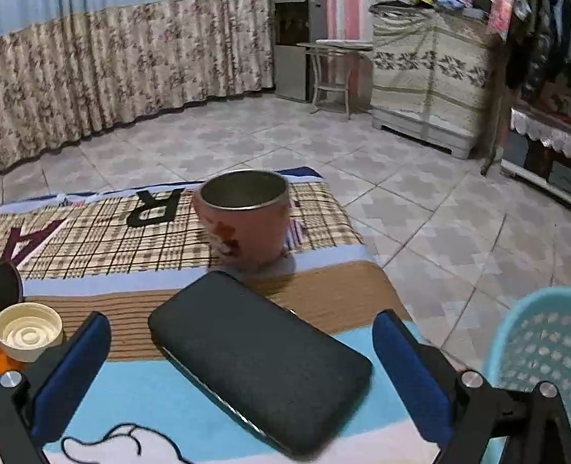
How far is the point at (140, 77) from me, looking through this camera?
2.049 metres

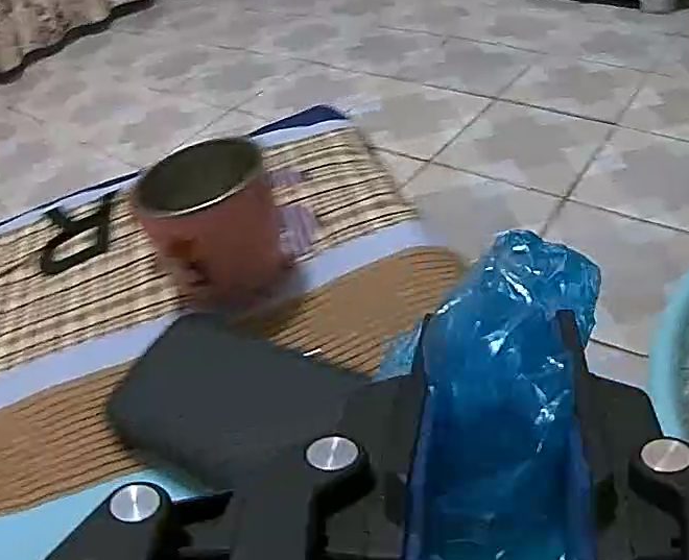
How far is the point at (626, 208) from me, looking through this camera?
1.083 metres

